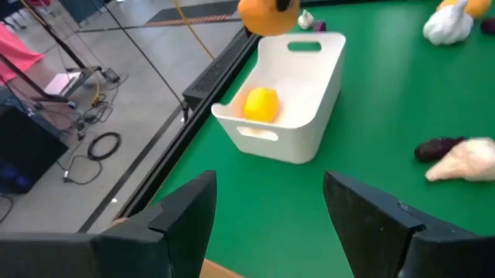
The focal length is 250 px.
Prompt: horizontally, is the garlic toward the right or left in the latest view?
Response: Right

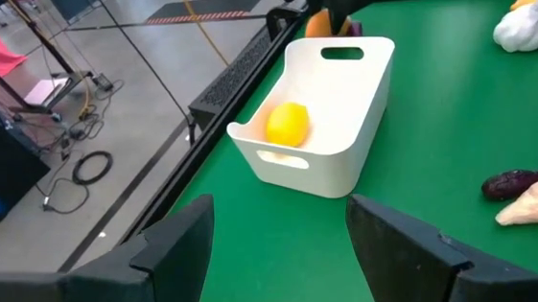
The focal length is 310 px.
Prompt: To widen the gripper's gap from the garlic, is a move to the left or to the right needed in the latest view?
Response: Left

